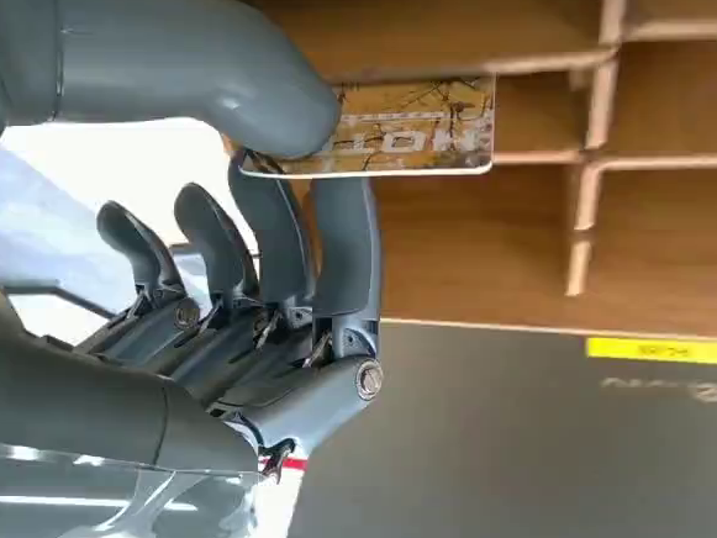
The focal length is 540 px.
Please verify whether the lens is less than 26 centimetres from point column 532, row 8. Yes
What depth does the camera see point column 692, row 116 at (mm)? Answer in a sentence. The distance between the lens and point column 692, row 116 is 141 millimetres.
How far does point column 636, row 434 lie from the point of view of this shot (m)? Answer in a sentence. The camera sees point column 636, row 434 at a depth of 0.257 metres.
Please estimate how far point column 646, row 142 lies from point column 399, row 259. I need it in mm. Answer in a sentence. The vector from point column 646, row 142 to point column 399, row 259 has a length of 89 millimetres.
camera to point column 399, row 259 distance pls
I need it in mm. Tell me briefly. The depth of point column 399, row 259 is 200 millimetres.
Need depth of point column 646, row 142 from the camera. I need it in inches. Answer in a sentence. The distance from the camera to point column 646, row 142 is 5.4 inches.
